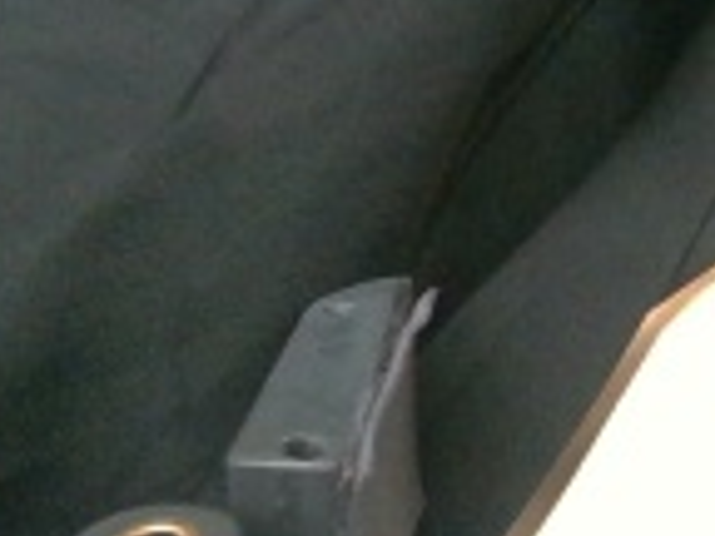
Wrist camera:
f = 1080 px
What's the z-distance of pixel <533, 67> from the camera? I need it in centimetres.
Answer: 13.5 centimetres
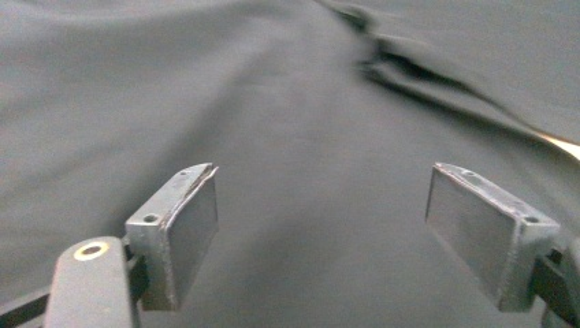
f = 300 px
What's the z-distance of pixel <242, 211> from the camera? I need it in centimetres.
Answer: 16.0 centimetres
